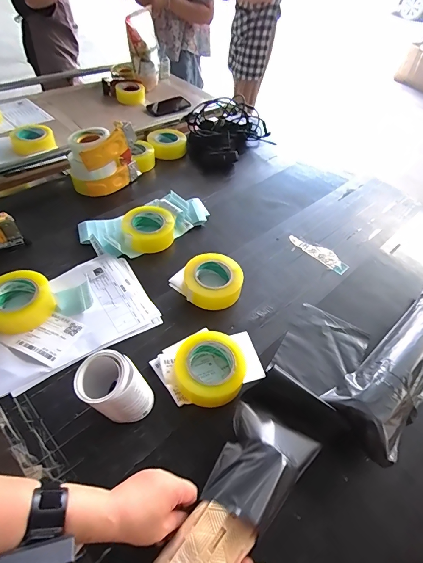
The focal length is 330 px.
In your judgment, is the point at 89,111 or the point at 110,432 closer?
the point at 110,432

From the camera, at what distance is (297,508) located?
0.485m

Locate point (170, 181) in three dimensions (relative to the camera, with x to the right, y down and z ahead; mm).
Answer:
(-128, -314, 1040)

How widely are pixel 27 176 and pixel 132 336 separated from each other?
26.05 inches

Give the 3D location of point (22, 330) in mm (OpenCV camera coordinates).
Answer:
(-367, 96, 644)

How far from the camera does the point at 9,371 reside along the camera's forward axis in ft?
1.972

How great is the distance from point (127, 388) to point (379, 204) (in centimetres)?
89.8

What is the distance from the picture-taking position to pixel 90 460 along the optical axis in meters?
0.511

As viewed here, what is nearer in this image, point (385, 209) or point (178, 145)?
point (385, 209)

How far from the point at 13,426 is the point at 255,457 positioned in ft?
1.281

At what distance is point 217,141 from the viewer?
42.49 inches

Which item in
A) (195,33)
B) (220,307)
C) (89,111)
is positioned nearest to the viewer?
(220,307)

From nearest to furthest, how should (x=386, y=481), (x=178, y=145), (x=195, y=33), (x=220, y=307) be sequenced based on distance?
(x=386, y=481)
(x=220, y=307)
(x=178, y=145)
(x=195, y=33)

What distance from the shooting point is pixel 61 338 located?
0.639 metres

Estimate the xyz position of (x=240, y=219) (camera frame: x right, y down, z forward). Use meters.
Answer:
(0.081, -0.173, 0.918)

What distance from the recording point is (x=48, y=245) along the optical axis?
80.5 centimetres

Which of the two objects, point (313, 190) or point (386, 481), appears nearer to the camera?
point (386, 481)

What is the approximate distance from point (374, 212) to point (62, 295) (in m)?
0.864

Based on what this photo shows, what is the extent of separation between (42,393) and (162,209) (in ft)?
1.625

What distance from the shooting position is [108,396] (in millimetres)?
469

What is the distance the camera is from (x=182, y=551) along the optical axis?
1.290 feet

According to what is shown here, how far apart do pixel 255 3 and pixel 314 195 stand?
200.3 centimetres

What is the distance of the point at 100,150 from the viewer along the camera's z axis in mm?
849
